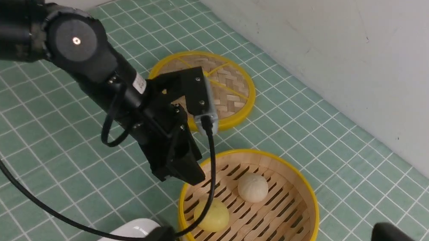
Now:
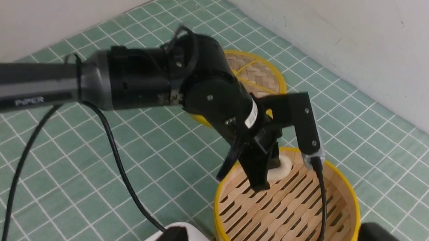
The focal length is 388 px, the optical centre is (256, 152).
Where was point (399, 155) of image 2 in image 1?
[357, 163]
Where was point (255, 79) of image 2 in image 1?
[225, 82]
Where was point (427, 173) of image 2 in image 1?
[382, 181]
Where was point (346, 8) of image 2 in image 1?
[315, 21]
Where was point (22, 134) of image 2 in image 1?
out of view
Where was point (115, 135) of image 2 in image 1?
[80, 128]
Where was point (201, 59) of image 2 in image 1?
moved
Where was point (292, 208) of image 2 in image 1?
[255, 209]
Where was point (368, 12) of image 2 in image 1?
[336, 26]
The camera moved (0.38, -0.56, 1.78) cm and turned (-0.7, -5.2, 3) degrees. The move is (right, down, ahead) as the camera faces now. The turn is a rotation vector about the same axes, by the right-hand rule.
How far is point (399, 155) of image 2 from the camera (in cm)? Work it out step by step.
Same point in image 1: (357, 163)
Lens distortion: small
With the camera's turn undone = (357, 163) rotated by (0.7, 5.2, -3) degrees = (396, 152)
Shift in x = 396 − 399 = -3 px, too small to triangulate
Estimated depth ≈ 74.9 cm
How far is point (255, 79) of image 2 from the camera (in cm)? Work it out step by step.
Same point in image 1: (225, 82)
Lens distortion: small
With the camera's turn undone = (225, 82) rotated by (0.7, 5.2, -3) degrees = (256, 78)
Shift in x = 256 − 255 = 1 px, too small to triangulate
Estimated depth ≈ 80.6 cm
